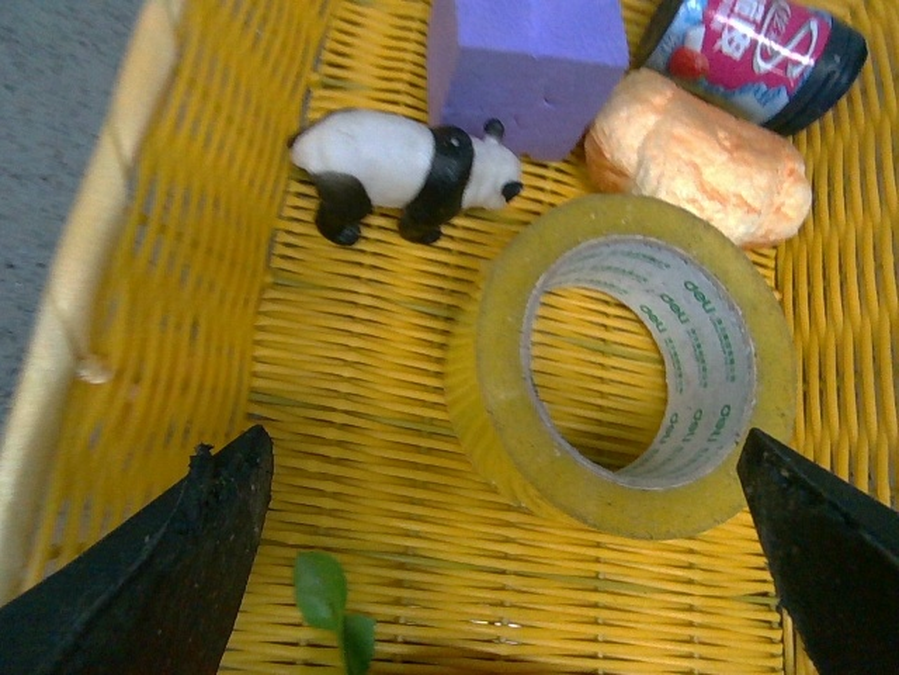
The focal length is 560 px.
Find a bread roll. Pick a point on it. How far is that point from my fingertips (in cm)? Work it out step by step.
Where the fingertips would meet: pixel (505, 448), depth ≈ 10.2 cm
Bread roll: pixel (704, 163), depth ≈ 19.7 cm
Forward = object depth − fingertip depth = 19.7 − 10.2 = 9.5 cm
Right of the fingertips ≈ 8.0 cm
Down from the fingertips ≈ -8.3 cm
Total distance = √(forward² + right² + down²) = √(9.5² + 8.0² + (-8.3)²) = 14.9 cm
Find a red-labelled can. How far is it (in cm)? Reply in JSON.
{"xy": [759, 48], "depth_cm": 22.3}
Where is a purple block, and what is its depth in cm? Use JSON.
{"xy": [526, 65], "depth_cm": 17.9}
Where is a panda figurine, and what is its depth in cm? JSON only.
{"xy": [406, 169], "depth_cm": 18.1}
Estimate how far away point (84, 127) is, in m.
0.210
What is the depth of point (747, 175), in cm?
20.0
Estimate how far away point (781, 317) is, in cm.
18.8
